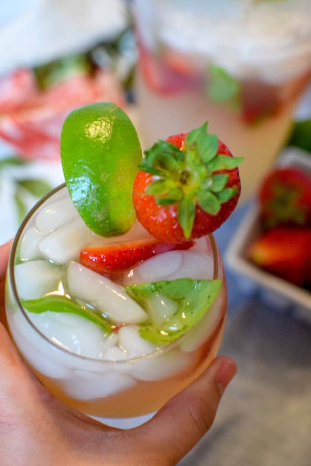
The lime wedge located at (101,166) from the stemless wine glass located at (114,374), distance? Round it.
8 cm

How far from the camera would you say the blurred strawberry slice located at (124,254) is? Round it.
30 cm

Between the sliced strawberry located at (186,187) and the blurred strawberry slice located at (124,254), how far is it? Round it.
5 cm

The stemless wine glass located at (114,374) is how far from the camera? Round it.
29 cm

